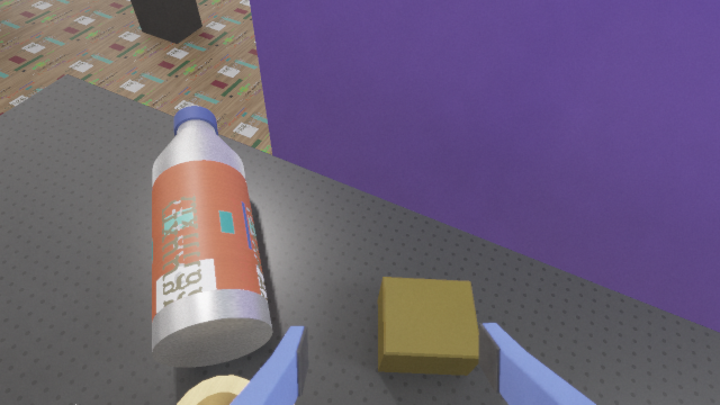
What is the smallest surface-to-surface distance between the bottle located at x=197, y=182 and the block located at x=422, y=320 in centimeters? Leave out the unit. 5.8
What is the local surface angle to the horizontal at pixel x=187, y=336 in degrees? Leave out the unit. 90
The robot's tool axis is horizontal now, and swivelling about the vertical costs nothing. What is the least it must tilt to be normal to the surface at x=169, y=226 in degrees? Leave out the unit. 61
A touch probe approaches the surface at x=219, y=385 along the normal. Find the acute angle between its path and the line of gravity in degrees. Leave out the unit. 0
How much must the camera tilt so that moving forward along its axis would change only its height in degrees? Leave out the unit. 38
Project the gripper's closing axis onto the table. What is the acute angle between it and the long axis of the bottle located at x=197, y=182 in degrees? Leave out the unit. 74
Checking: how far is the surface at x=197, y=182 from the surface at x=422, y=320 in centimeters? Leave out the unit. 14.8
